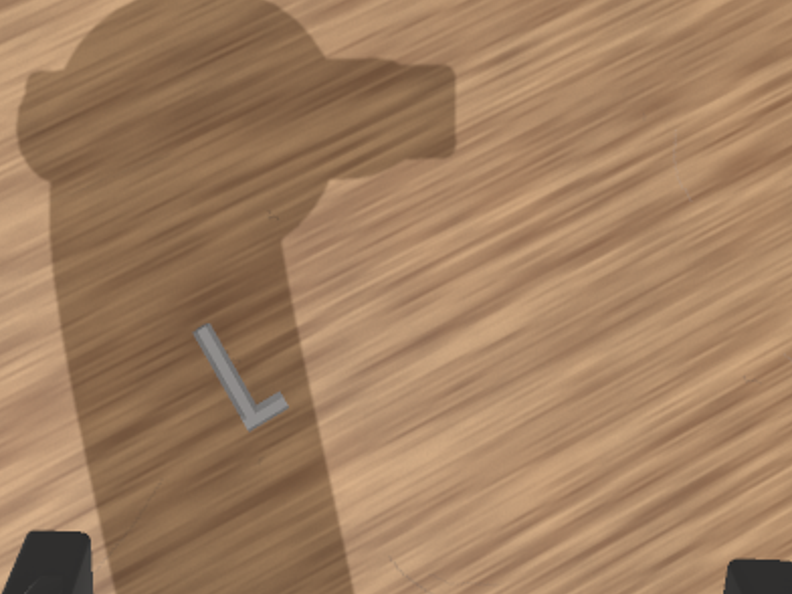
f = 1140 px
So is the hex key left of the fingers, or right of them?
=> Left
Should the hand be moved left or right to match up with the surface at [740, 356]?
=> Right
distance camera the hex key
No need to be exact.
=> Approximately 38 cm
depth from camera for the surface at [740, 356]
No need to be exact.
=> Approximately 41 cm
